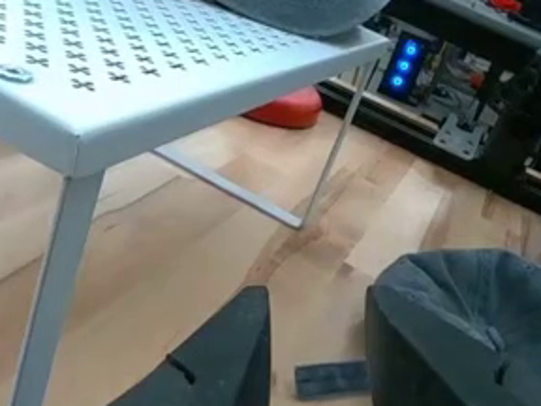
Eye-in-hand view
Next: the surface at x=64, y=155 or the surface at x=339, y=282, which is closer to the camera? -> It looks like the surface at x=64, y=155 is nearer.
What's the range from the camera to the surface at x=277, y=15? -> 31.2 cm.
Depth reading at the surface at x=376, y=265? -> It's 47.9 cm away.
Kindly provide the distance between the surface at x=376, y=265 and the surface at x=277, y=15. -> ~23.5 cm
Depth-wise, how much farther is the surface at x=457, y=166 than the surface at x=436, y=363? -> Around 68.5 cm, I think.
